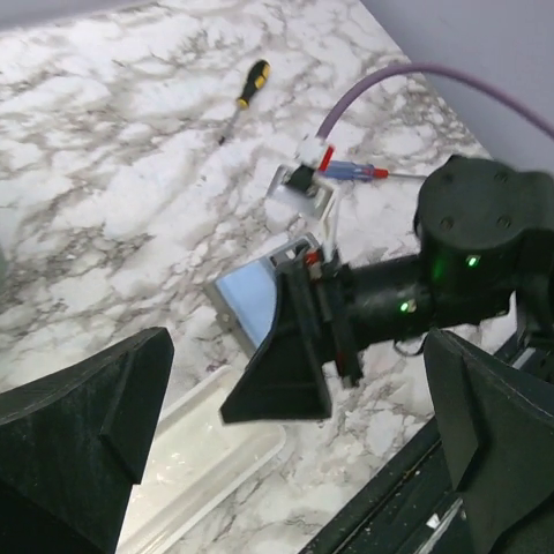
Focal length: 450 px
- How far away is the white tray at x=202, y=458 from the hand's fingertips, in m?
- The separation between the fingertips and the white tray measures 0.370 metres.
